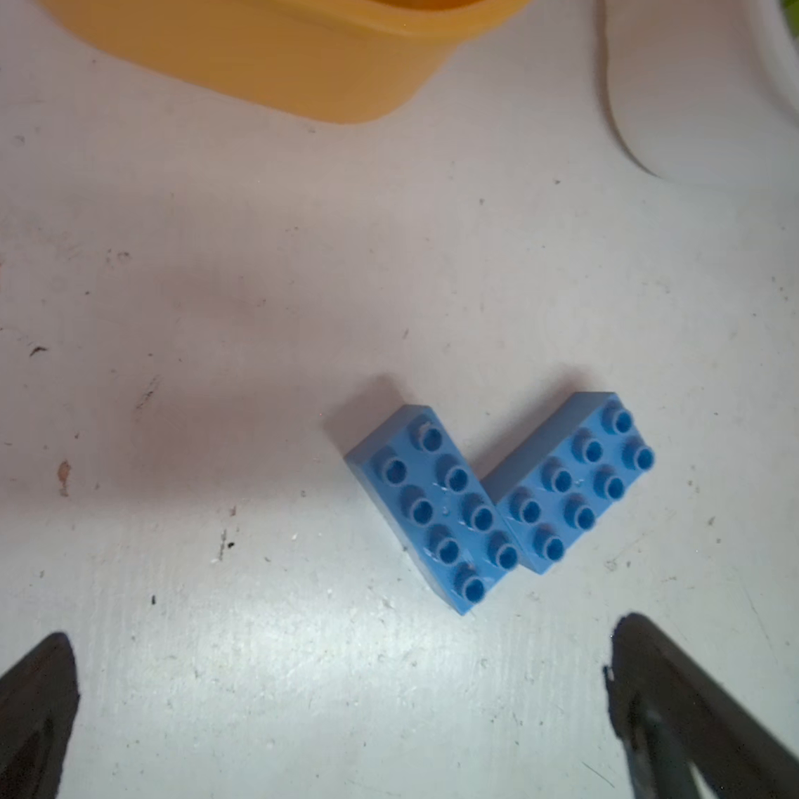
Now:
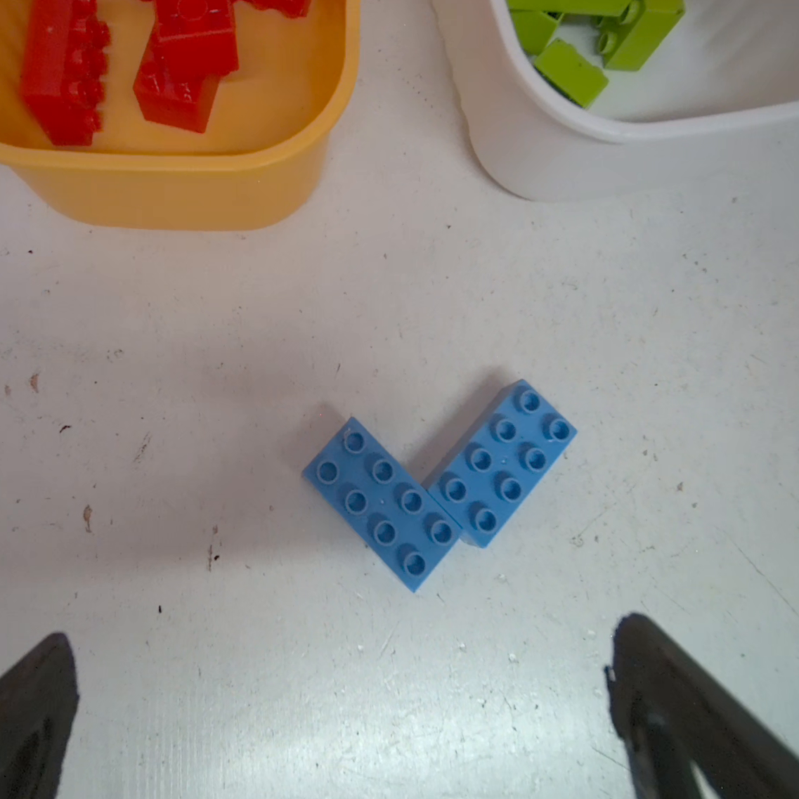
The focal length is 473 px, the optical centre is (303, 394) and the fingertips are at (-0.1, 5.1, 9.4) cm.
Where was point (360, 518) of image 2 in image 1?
[422, 529]
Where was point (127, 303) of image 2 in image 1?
[141, 187]
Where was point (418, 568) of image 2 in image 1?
[475, 592]
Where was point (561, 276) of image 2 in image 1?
[658, 273]
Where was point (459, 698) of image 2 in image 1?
[471, 716]
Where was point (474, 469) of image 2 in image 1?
[552, 490]
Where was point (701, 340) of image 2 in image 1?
[764, 374]
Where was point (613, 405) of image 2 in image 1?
[674, 428]
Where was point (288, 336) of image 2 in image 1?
[352, 281]
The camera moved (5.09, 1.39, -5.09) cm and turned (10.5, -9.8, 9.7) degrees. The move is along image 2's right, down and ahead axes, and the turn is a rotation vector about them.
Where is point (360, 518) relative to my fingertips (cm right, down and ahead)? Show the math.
Same point in image 1: (422, 529)
Lens distortion: small
With the camera's turn undone = (422, 529) rotated by (-10.5, 9.8, -9.7) degrees = (558, 609)
Shift in x = 558 - 360 = 198 px
Pixels from centre = 558 - 303 = 255 px
Depth = (focal length × move right - pixels from centre × move ahead) / shift = (473 × 5.09 - 255 × (-5.09)) / 198 = (2407.57 - (-1297.95)) / 198 = 3705.52 / 198 = 18.7 cm
Right of the camera ≈ 2.3 cm
Down from the camera ≈ 4.6 cm
Offset = (right, down, depth) - fingertips = (2.3, 4.6, 18.7) - (-0.1, 5.1, 9.4) = (2.4, -0.5, 9.3) cm
If I closed now, would that point be between the fingertips? no
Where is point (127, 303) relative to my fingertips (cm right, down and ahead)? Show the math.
Same point in image 1: (141, 187)
Lens distortion: small
With the camera's turn undone = (141, 187) rotated by (-10.5, 9.8, -9.7) degrees = (211, 310)
Shift in x = 211 - 127 = 84 px
Pixels from centre = 211 - 303 = -92 px
Depth = (focal length × move right - pixels from centre × move ahead) / shift = (473 × 5.09 - (-92) × (-5.09)) / 84 = (2407.57 - 468.28) / 84 = 1939.29 / 84 = 23.1 cm
Right of the camera ≈ -8.6 cm
Down from the camera ≈ -4.1 cm
Offset = (right, down, depth) - fingertips = (-8.6, -4.1, 23.1) - (-0.1, 5.1, 9.4) = (-8.5, -9.2, 13.7) cm
If I closed now, would that point be between the fingertips? no
